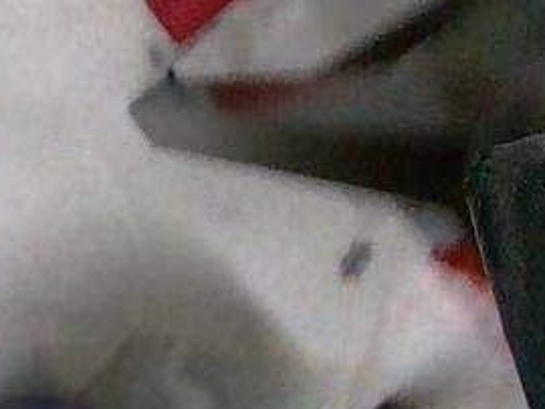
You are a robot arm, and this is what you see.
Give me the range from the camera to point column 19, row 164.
roughly 0.627 meters

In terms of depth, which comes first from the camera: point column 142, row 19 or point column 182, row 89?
point column 182, row 89

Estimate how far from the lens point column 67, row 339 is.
roughly 0.671 meters

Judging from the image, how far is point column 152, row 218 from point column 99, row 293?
roughly 0.075 meters

